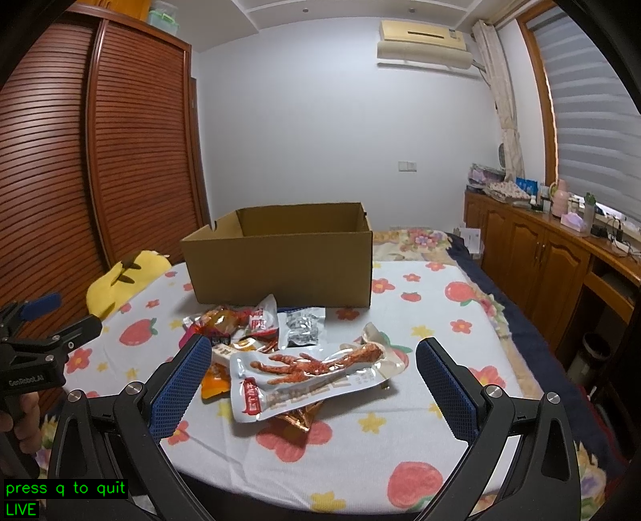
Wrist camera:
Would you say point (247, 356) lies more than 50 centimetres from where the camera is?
no
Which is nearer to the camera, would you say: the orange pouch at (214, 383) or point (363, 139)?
the orange pouch at (214, 383)
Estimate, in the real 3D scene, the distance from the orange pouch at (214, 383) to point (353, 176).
about 210.1 centimetres
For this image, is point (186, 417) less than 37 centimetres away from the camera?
yes
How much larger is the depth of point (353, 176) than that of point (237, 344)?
about 179.1 centimetres
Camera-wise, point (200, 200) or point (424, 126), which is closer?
point (200, 200)
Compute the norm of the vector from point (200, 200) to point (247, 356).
about 134.3 centimetres
